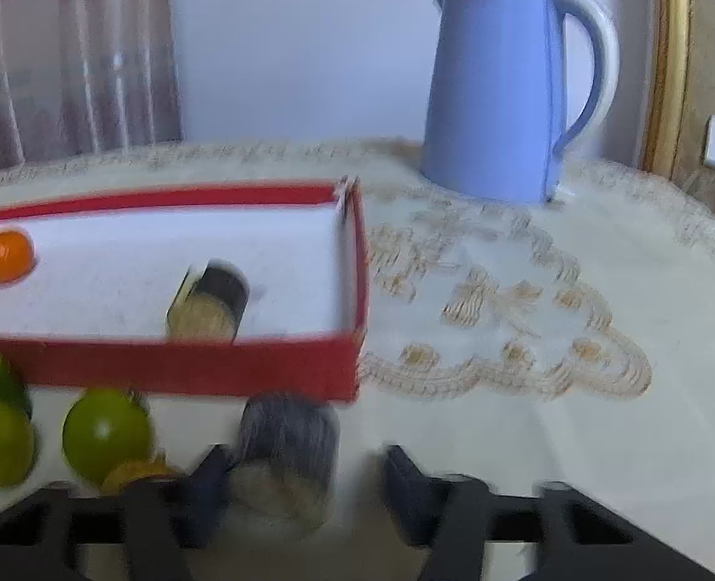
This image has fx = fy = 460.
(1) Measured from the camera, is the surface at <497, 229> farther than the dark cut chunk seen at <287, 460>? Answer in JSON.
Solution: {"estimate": true}
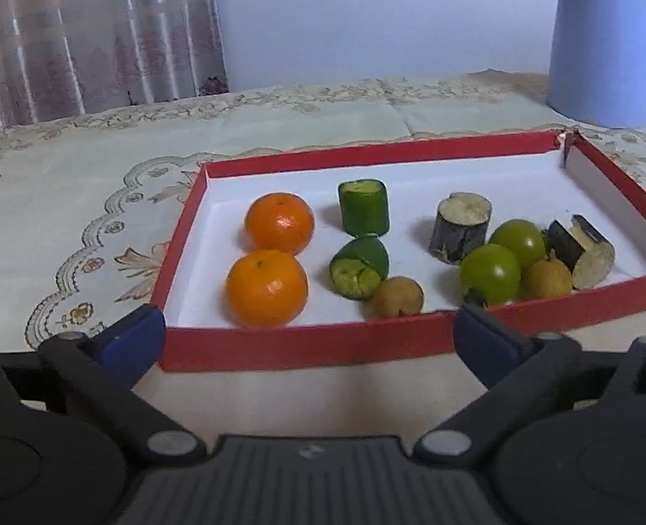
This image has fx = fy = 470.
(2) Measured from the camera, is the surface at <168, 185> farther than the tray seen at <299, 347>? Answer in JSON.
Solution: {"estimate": true}
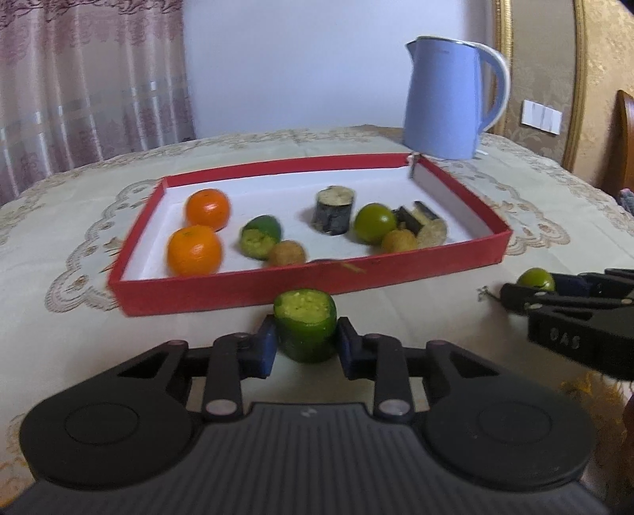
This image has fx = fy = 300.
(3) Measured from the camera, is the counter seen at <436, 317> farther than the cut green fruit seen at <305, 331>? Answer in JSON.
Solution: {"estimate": true}
